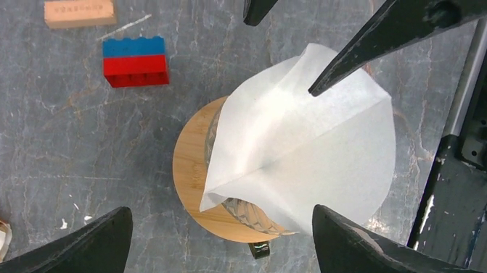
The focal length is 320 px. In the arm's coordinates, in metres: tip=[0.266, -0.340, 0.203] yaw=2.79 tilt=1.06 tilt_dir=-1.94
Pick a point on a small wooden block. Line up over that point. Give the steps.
Small wooden block: pixel (69, 14)
Where the gripper would land: (219, 220)
Offset right in the image ≈ -0.163 m
Offset up in the image ≈ 0.229 m
Image right, in the arm's axes = (cos(yaw), sin(yaw)) = (cos(2.79), sin(2.79)) = (-0.939, 0.344)
Image up, in the arm's axes = (-sin(yaw), cos(yaw)) = (-0.344, -0.939)
Move = offset right · image right + offset up · image up = -0.163 · (-0.939, 0.344) + 0.229 · (-0.344, -0.939) = (0.074, -0.271) m
Goal = tip + move = (0.266, -0.340) + (0.074, -0.271) = (0.340, -0.611) m
Distance to move = √(0.074² + (-0.271)²) = 0.281 m
Lined up before moving (within 0.02 m)? 0.281 ≥ 0.02, so no
